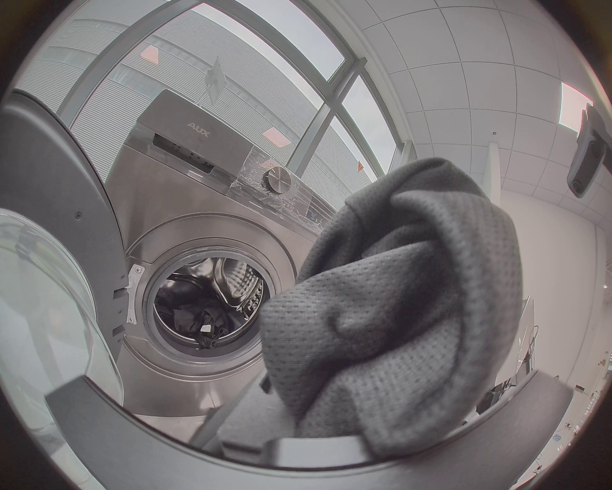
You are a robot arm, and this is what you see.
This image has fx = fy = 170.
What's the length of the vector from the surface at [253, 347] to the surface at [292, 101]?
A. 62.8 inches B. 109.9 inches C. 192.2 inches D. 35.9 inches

A. 62.8 inches

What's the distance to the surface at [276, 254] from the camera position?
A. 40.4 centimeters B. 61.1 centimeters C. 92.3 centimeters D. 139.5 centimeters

A. 40.4 centimeters

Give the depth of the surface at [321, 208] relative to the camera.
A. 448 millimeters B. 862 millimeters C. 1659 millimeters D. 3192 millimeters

A. 448 millimeters

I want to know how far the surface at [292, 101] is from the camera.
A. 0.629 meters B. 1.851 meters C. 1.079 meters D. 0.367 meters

C. 1.079 meters

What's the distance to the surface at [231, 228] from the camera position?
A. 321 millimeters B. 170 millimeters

A. 321 millimeters

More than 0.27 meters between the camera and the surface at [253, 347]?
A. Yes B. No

A. Yes

